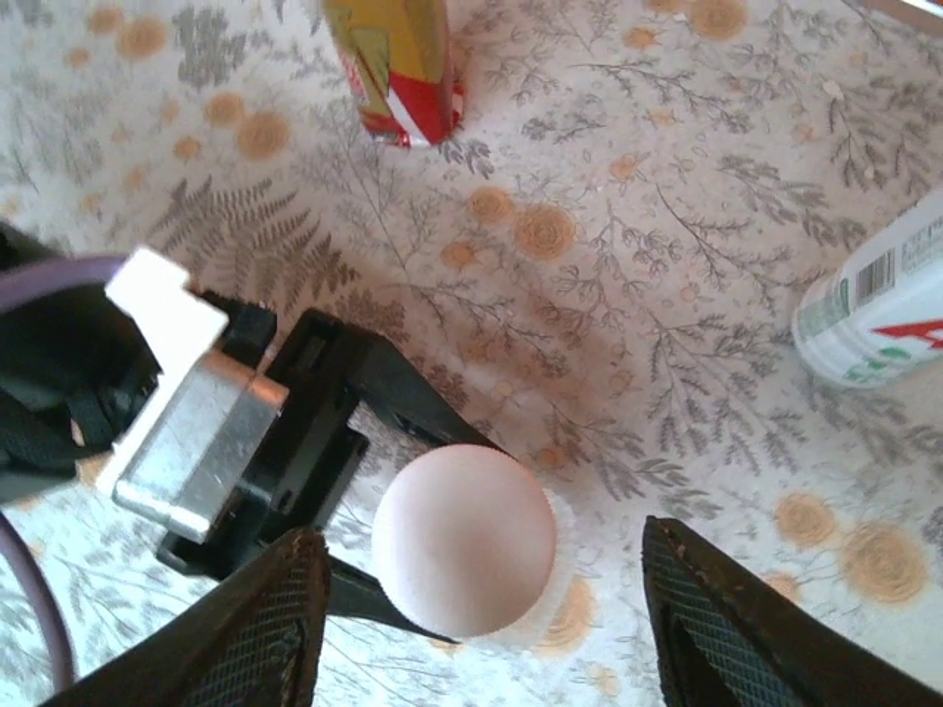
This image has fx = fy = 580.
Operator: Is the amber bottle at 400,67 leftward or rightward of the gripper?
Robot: left
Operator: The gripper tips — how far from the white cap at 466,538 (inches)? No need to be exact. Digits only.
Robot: 1
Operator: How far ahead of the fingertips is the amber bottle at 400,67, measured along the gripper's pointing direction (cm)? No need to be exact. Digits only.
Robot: 28
